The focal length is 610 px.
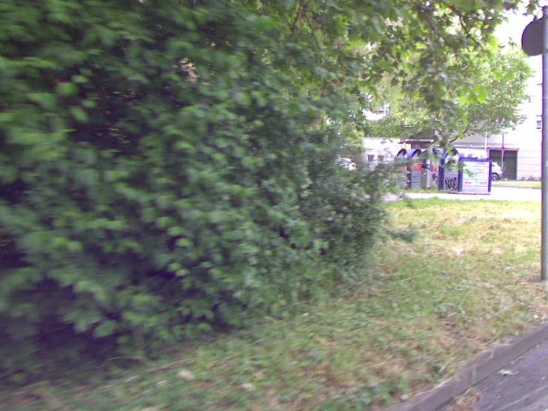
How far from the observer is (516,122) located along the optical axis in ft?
178

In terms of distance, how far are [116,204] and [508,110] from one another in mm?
52209

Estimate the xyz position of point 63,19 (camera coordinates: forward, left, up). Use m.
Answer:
(2.75, 0.98, 0.83)

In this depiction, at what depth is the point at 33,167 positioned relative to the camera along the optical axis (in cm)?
293

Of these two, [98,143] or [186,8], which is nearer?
[186,8]

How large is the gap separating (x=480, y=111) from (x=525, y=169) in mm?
10616

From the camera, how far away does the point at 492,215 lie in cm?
1348

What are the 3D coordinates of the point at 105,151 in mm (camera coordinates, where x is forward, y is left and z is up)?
(3724, 1046, 324)

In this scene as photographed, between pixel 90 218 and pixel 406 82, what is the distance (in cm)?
696

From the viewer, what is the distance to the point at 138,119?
135 inches

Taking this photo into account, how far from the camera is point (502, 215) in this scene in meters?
14.3

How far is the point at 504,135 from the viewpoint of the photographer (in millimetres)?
48074

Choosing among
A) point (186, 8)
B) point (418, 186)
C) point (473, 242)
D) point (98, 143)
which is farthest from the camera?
point (418, 186)

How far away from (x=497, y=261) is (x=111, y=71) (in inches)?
251

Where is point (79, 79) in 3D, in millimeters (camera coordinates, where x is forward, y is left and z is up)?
(2717, 887, 553)

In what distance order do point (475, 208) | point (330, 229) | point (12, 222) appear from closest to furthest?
point (12, 222), point (330, 229), point (475, 208)

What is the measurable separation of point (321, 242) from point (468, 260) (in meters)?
2.80

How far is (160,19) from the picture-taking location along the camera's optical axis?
3384 millimetres

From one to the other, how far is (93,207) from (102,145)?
733 mm

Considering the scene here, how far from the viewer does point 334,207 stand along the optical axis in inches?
256

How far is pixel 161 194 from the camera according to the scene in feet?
11.0

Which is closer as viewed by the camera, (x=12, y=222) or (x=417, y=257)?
(x=12, y=222)

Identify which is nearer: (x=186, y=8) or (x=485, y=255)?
(x=186, y=8)
